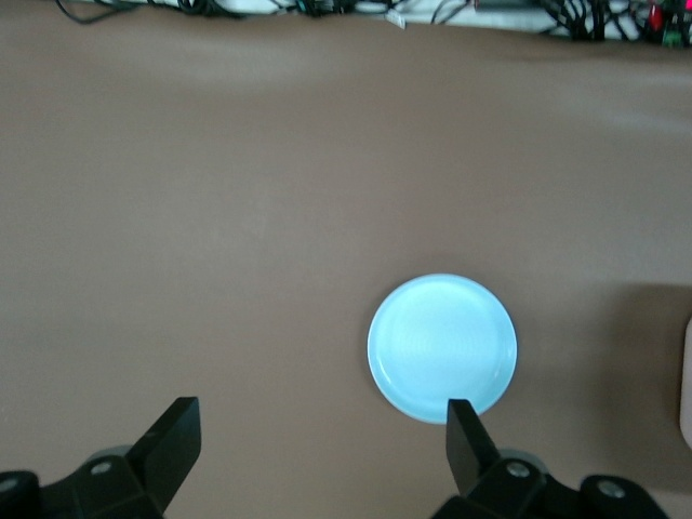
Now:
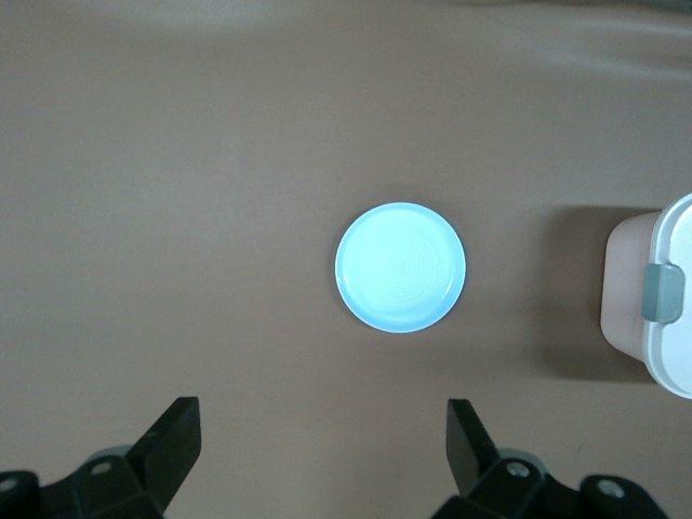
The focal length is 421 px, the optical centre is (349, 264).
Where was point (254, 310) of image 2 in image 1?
[275, 386]
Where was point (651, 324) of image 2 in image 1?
out of view
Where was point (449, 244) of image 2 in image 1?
[497, 325]
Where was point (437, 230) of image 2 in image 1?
[484, 307]
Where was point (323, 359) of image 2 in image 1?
[350, 446]
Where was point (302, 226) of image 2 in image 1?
[332, 295]
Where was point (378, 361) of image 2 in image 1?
[413, 452]
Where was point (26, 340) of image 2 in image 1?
[31, 404]
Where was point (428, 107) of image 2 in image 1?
[477, 168]
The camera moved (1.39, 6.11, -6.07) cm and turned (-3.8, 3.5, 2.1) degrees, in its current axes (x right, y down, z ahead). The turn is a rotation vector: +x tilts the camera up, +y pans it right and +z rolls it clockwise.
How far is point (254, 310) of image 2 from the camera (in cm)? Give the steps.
In image 1: (275, 386)
Lens distortion: small
With the camera's turn undone = (275, 386) rotated by (3.8, -3.5, -2.1) degrees = (254, 361)
Disparity in y = 361 - 310 = 51 px
Pixels from centre = 361 - 264 = 97 px
Depth = (focal length · move down - pixels from centre · move ahead) / disparity = (421 · 6.11 - 97 · (-6.07)) / 51 = (2572.31 - (-588.79)) / 51 = 3161.1 / 51 = 62.0 cm
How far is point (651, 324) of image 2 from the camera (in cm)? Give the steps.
In image 1: out of view, so can't triangulate
Depth ≈ 46.7 cm
